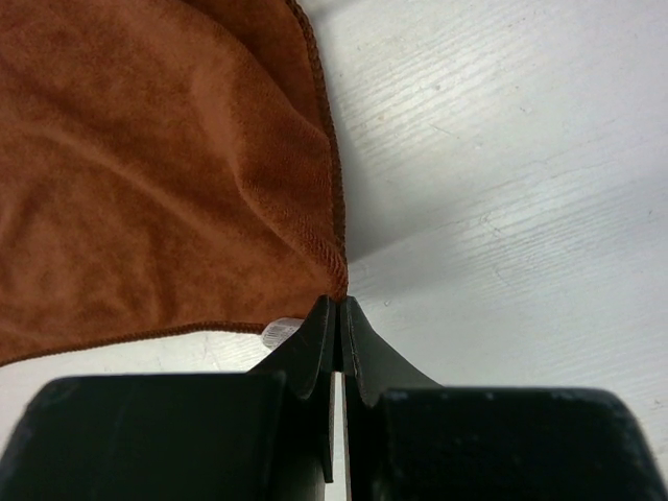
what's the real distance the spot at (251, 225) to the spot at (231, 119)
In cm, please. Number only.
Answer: 5.0
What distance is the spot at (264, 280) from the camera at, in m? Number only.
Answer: 0.204
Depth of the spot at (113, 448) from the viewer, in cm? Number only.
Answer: 3.1
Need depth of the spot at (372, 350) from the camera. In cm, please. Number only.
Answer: 9.4
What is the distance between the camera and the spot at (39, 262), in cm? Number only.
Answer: 23.5
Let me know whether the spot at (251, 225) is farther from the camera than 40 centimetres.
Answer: no
